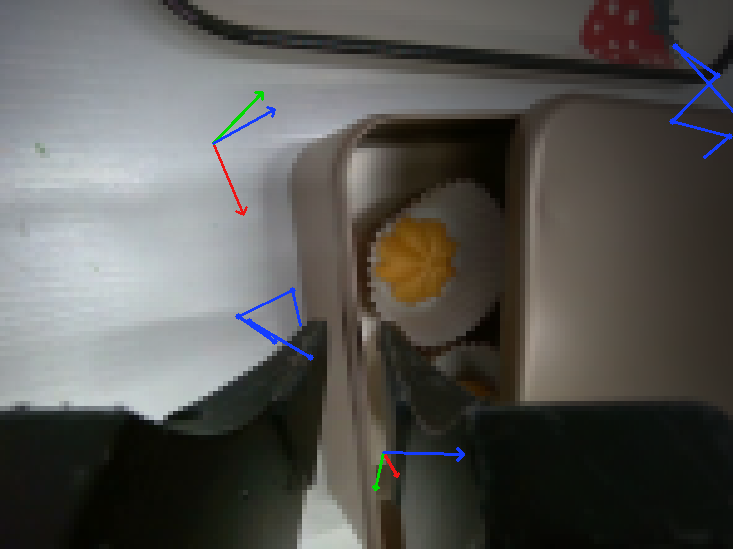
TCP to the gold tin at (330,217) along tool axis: 0.03 metres.
